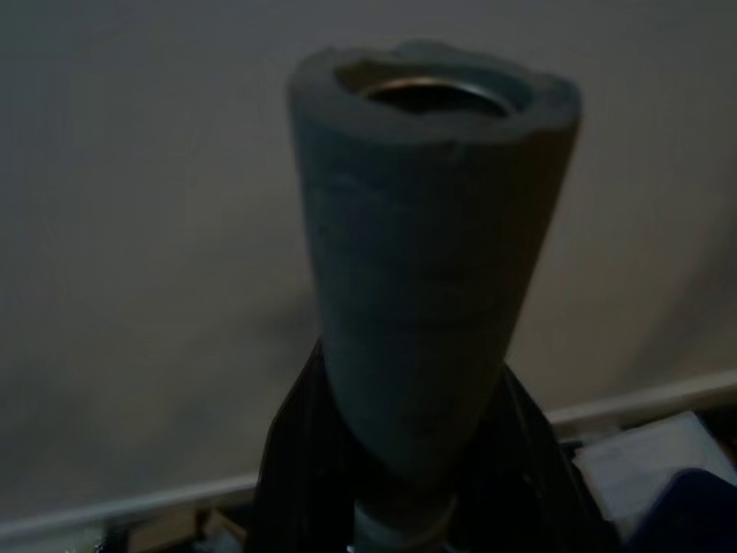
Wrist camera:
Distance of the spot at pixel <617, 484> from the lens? 63.1 cm.
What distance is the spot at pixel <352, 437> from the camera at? 6.8 cm.
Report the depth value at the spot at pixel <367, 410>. 6.4 cm.
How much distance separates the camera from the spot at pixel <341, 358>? 6.3 cm.
